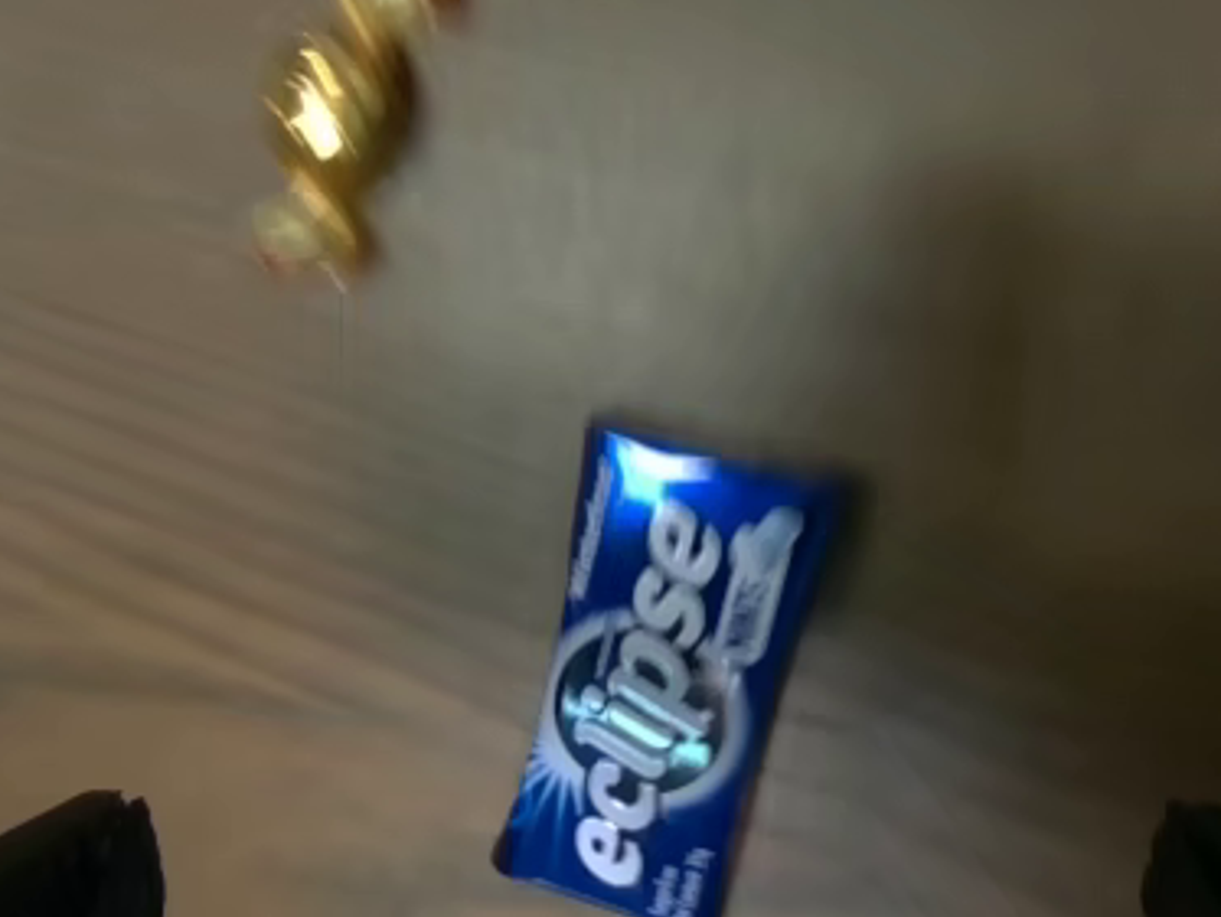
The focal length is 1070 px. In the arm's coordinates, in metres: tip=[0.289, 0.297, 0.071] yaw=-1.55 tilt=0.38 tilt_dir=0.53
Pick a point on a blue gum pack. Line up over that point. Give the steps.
Blue gum pack: pixel (670, 680)
Spot straight below the gripper: (749, 621)
Gap right in the image ≈ -0.012 m
Gap up in the image ≈ -0.010 m
Image right, in the arm's axes = (cos(yaw), sin(yaw)) = (cos(-1.55), sin(-1.55)) = (0.021, -1.000)
Image up, in the arm's axes = (-sin(yaw), cos(yaw)) = (1.000, 0.021)
Move = gap right * image right + gap up * image up = -0.012 * (0.021, -1.000) + (-0.010) * (1.000, 0.021) = (-0.010, 0.012) m
New position = tip + move = (0.289, 0.297) + (-0.010, 0.012) = (0.279, 0.309) m
Distance to move = sqrt((-0.010)^2 + 0.012^2) = 0.016 m
Lined up before moving (within 0.02 m)? 0.016 < 0.02, so yes
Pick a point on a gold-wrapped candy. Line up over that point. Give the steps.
Gold-wrapped candy: pixel (347, 93)
Spot straight below the gripper: (749, 621)
Gap right in the image ≈ -0.069 m
Gap up in the image ≈ 0.078 m
Image right, in the arm's axes = (cos(yaw), sin(yaw)) = (cos(-1.55), sin(-1.55)) = (0.021, -1.000)
Image up, in the arm's axes = (-sin(yaw), cos(yaw)) = (1.000, 0.021)
Move = gap right * image right + gap up * image up = -0.069 * (0.021, -1.000) + 0.078 * (1.000, 0.021) = (0.077, 0.071) m
New position = tip + move = (0.289, 0.297) + (0.077, 0.071) = (0.366, 0.368) m
Distance to move = sqrt(0.077^2 + 0.071^2) = 0.105 m
Lined up before moving (within 0.02 m)? 0.105 >= 0.02, so no
